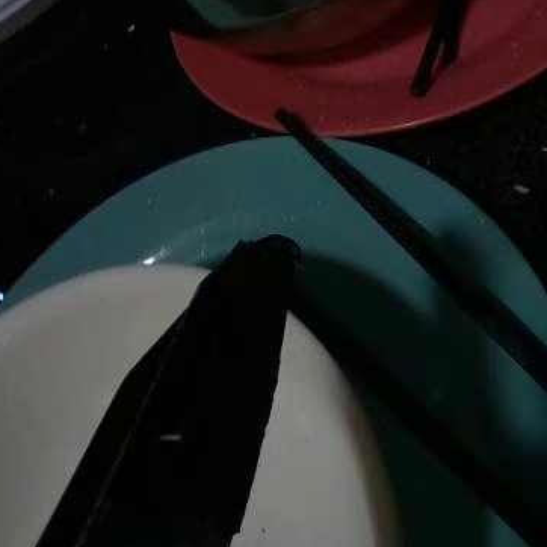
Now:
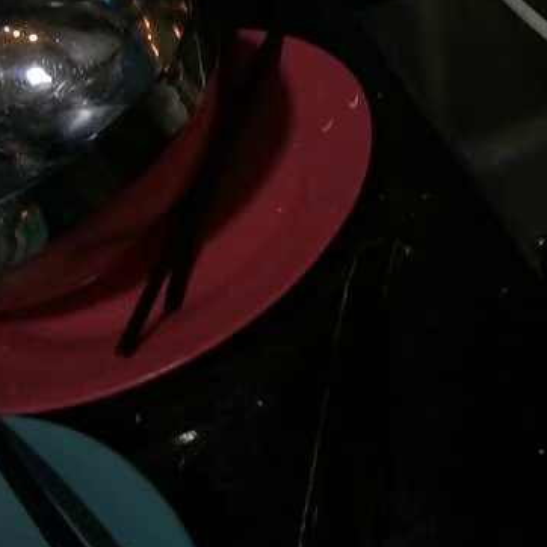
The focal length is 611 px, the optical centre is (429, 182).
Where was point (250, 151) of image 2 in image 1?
out of view
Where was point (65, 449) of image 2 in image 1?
[382, 168]
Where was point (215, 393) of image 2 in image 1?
[500, 137]
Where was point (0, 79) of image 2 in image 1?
out of view
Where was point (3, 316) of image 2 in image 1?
[291, 59]
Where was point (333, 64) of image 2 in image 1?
out of view
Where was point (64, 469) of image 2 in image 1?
[383, 184]
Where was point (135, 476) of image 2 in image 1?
[451, 194]
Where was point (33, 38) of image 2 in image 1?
out of view
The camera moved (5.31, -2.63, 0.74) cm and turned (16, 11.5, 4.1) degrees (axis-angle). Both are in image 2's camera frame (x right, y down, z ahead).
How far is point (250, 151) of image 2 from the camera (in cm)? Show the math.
In image 1: out of view, so can't triangulate
Depth by eye: about 27.5 cm
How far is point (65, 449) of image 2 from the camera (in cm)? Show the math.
In image 1: (382, 168)
Lens distortion: small
Corrected for the turn = (382, 168) rotated by (-16, -11.5, -4.1) degrees = (256, 354)
Disparity in x = 256 - 65 = 191 px
Pixels from centre = 256 - 429 = -173 px
Depth = (focal length * move right - pixels from centre * move ahead) / disparity = (611 * 5.31 - (-173) * 0.74) / 191 = (3244.41 - (-128.02)) / 191 = 3372.43 / 191 = 17.7 cm
